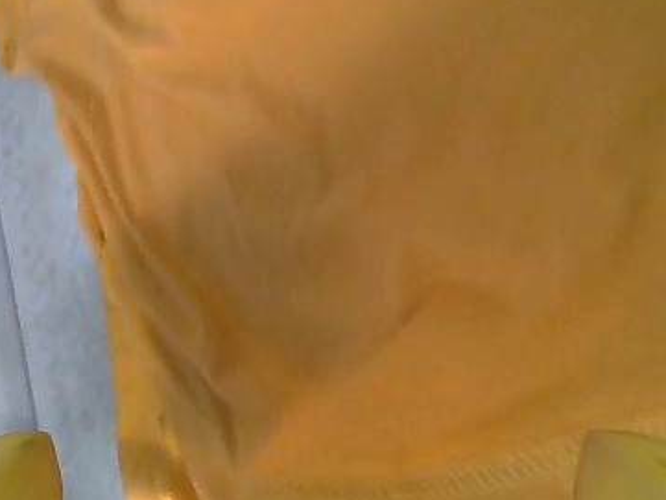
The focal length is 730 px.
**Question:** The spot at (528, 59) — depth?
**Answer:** 190mm

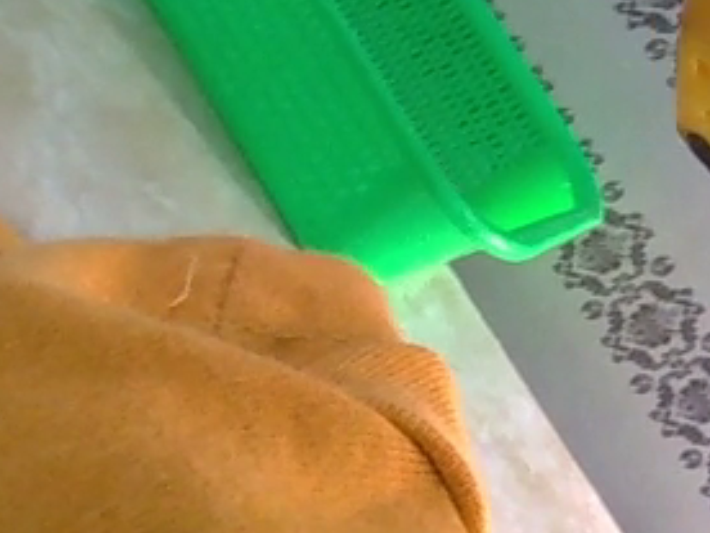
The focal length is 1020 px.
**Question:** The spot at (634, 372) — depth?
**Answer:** 686mm

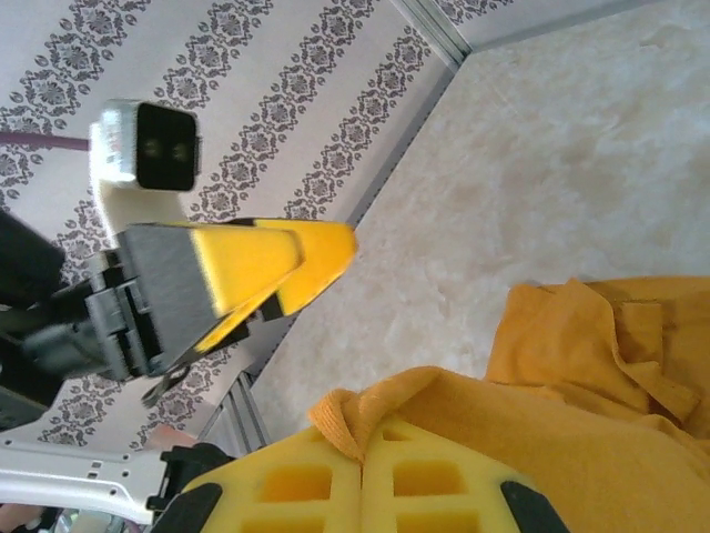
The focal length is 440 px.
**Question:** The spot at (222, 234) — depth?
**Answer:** 162mm

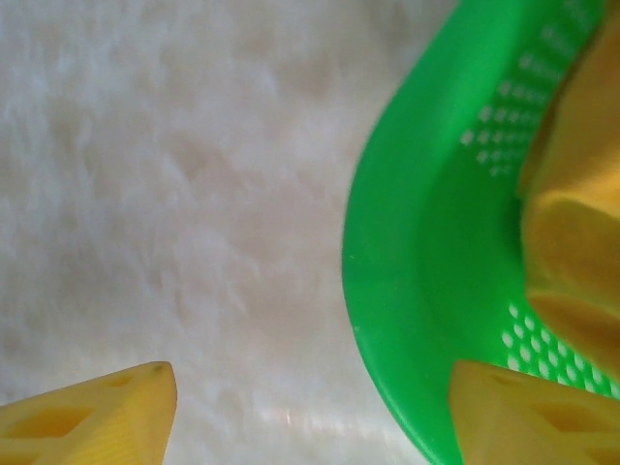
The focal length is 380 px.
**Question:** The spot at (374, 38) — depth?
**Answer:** 187mm

